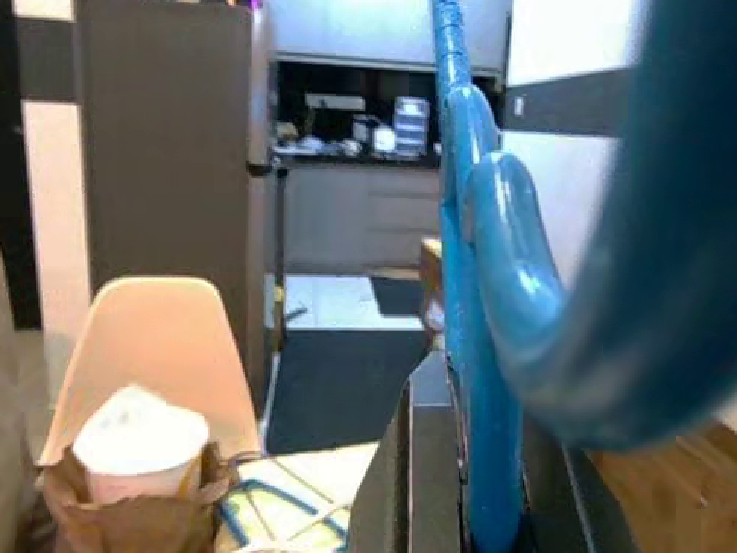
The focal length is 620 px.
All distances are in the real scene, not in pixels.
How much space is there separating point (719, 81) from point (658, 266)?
0.016 metres

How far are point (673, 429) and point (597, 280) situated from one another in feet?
0.050

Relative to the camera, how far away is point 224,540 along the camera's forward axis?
462mm

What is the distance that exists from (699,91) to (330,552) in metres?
0.473

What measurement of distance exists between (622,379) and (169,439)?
419mm

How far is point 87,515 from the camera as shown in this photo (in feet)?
1.283

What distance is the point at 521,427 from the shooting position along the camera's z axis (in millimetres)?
73

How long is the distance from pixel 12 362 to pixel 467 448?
443 millimetres

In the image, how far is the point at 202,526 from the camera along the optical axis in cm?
42.1

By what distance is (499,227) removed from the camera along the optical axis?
0.209ft

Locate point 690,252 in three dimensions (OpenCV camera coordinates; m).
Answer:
(0.027, -0.002, 0.050)

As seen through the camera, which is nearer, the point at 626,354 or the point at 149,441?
the point at 626,354

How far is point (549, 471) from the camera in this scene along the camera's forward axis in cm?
7.4

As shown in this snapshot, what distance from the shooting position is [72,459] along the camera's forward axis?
41.2cm

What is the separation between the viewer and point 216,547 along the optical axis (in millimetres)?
452

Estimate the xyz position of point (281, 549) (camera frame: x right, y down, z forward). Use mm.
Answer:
(-63, 200, 462)

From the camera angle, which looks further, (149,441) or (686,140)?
(149,441)

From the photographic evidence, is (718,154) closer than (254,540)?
Yes

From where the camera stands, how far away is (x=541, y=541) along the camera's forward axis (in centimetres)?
6.6

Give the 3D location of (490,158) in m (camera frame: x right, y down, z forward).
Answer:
(0.014, -0.014, 0.071)

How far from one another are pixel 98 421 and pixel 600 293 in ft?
1.438
